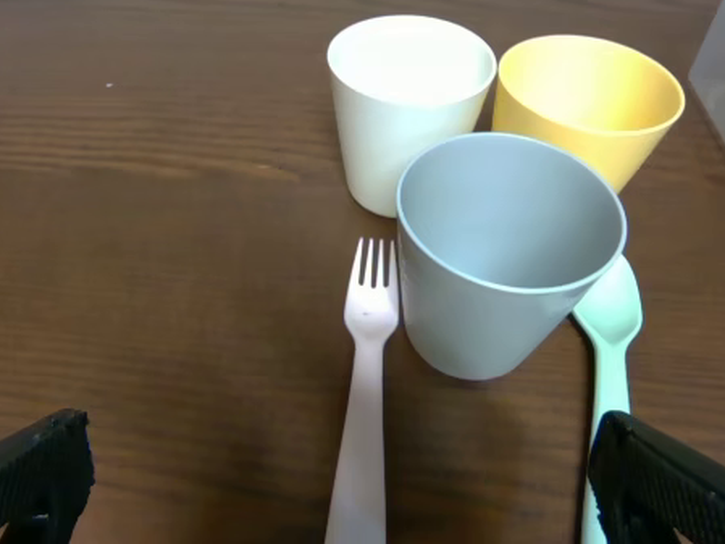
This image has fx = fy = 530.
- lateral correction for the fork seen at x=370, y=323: right
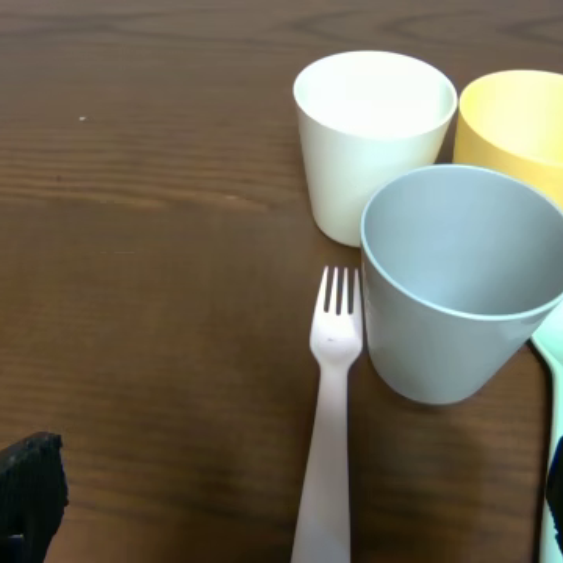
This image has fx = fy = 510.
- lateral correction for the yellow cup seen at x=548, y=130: right
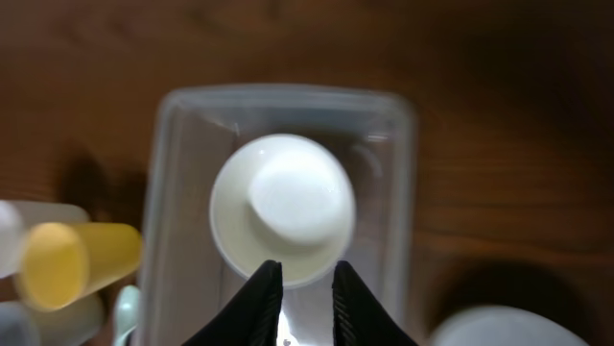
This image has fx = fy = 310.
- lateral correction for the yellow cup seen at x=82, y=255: left
